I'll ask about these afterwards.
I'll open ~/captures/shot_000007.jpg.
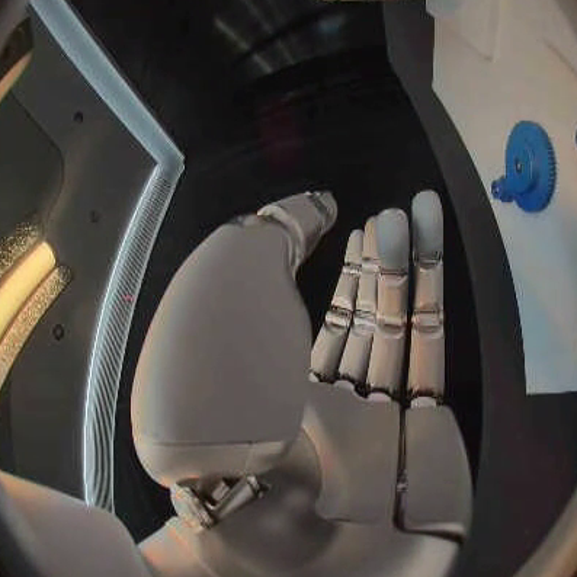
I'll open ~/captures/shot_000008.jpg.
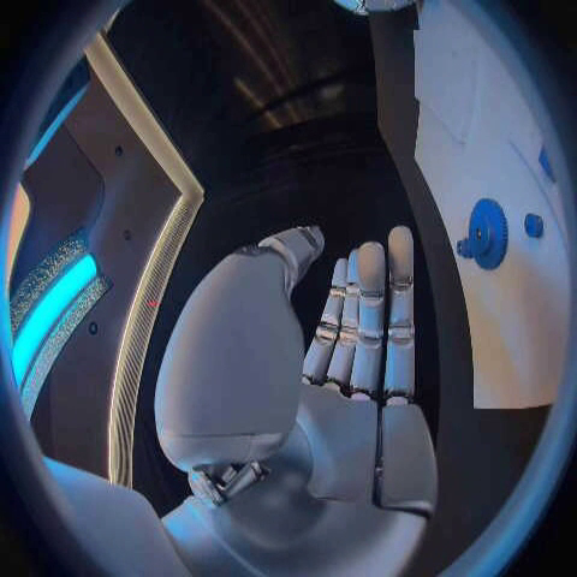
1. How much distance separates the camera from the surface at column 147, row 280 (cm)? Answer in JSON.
{"estimate_cm": 105.2}
